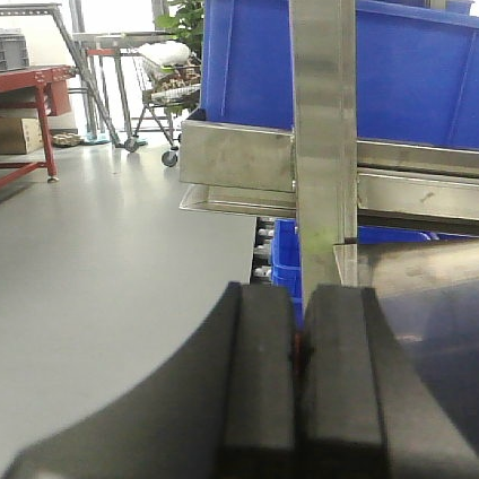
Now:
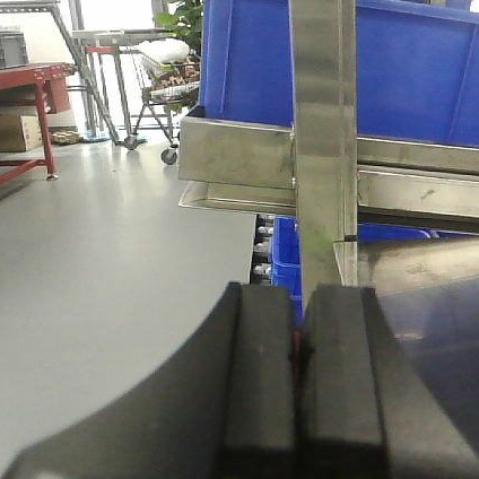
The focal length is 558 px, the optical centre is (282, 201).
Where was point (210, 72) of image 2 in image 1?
[211, 76]
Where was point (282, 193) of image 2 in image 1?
[283, 196]
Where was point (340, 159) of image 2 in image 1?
[340, 162]
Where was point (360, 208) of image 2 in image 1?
[360, 211]
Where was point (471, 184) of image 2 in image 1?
[470, 187]
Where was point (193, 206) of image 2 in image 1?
[194, 208]
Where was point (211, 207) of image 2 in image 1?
[212, 209]
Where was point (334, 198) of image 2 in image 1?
[335, 200]
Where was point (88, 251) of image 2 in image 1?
[89, 253]
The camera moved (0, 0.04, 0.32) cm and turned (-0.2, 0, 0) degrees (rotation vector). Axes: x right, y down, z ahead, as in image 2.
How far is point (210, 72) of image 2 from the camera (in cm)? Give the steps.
Match in image 1: (211, 76)
Lens distortion: small
With the camera's turn undone = (211, 76) rotated by (0.2, 0, 0) degrees = (211, 74)
Parallax in y = 74 - 72 = 2 px, too small to triangulate
Depth by eye ≈ 66.5 cm
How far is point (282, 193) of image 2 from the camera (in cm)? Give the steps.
Match in image 1: (283, 196)
Lens distortion: small
With the camera's turn undone = (283, 196) rotated by (0.2, 0, 0) degrees = (283, 194)
Parallax in x = 283 - 282 = 1 px, too small to triangulate
Depth by eye ≈ 61.3 cm
